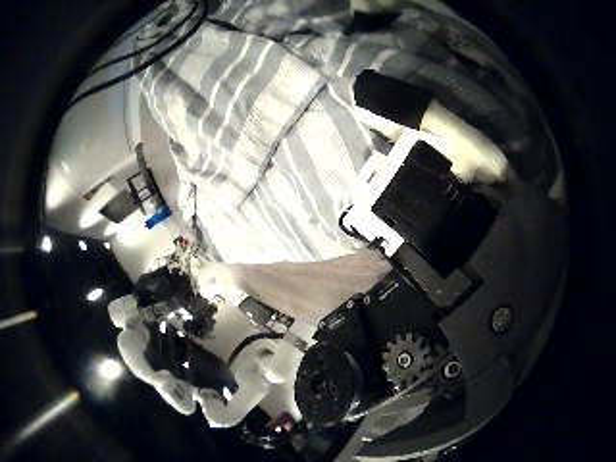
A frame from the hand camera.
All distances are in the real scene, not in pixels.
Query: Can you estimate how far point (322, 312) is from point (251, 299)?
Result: Approximately 64.9 inches.
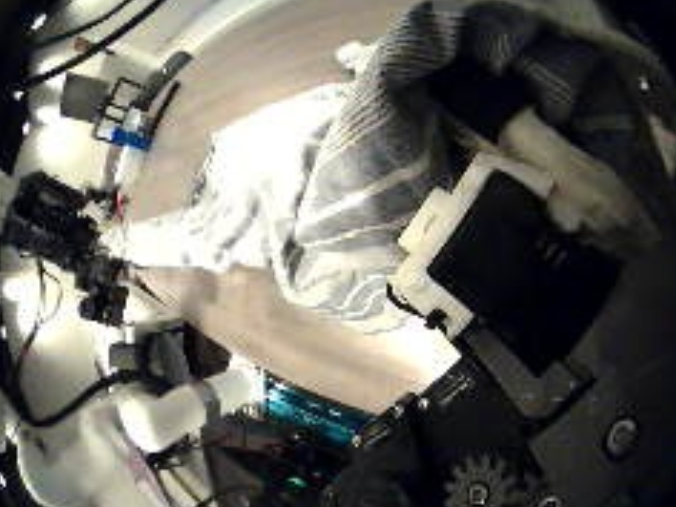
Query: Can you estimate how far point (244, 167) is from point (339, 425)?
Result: Approximately 22.8 inches.
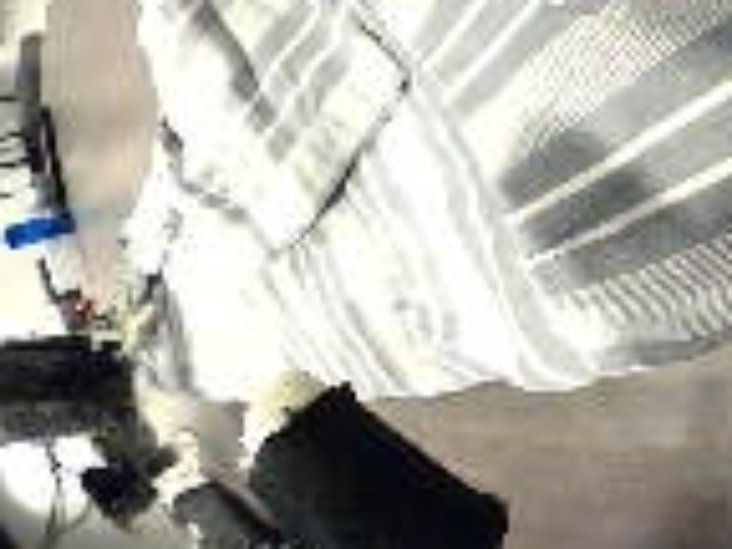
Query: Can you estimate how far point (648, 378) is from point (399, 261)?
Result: Approximately 4.6 inches.
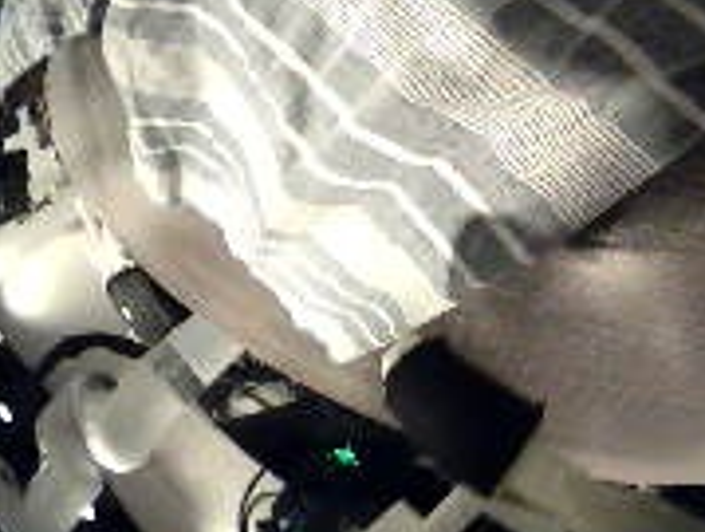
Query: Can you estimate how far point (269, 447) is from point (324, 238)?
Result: Approximately 18.9 inches.
